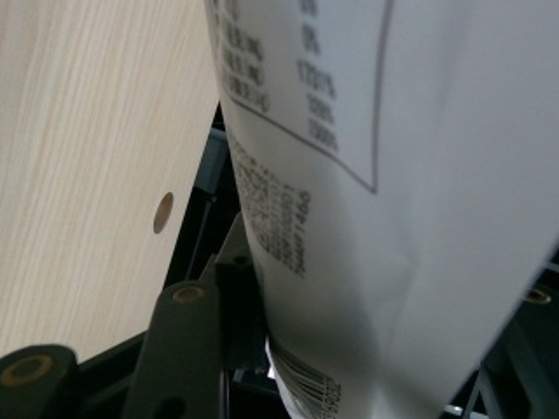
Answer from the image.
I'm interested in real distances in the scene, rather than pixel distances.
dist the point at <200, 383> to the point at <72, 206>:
23.8 centimeters
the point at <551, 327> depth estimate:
6.1 centimeters
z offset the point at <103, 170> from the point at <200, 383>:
22.5 centimeters
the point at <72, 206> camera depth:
25.7 centimeters
